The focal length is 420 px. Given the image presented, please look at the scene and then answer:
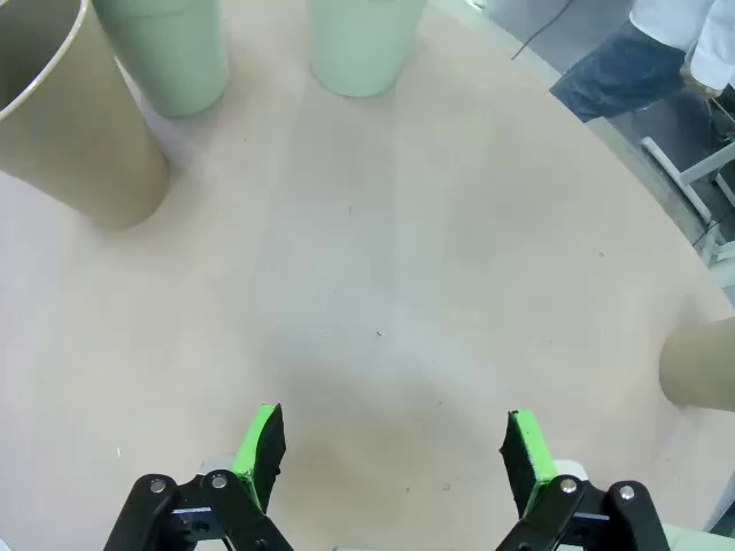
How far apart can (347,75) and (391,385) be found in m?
0.212

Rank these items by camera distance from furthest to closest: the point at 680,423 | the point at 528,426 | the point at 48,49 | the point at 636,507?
the point at 680,423 > the point at 48,49 > the point at 528,426 > the point at 636,507

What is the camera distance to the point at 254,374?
25.0 cm

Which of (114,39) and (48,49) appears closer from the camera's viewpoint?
(48,49)

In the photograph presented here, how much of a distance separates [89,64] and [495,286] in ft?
0.885

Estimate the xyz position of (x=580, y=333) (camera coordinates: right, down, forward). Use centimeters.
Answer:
(16.0, 3.3, 28.1)

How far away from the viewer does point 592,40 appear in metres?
1.497

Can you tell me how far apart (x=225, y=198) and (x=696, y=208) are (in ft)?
6.399

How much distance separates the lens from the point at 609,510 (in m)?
0.078

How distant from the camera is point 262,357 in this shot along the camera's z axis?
25.2 centimetres

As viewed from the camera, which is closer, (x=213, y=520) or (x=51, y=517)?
(x=213, y=520)

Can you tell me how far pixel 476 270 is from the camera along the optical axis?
27.7cm

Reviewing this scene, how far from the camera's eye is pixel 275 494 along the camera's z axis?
9.43 inches

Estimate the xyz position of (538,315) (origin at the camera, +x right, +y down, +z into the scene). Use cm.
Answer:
(12.2, 1.8, 27.8)

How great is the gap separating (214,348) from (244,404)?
0.040m

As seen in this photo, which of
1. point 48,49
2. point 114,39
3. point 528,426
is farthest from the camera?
point 114,39

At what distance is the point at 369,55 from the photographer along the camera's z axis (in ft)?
0.772

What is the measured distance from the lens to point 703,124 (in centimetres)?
151.6

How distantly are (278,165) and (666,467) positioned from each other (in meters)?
0.409

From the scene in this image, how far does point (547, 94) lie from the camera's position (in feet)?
1.021

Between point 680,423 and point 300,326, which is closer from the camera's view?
point 300,326

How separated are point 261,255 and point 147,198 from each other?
8.5 cm

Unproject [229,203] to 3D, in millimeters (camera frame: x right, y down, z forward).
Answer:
(-93, -58, 264)
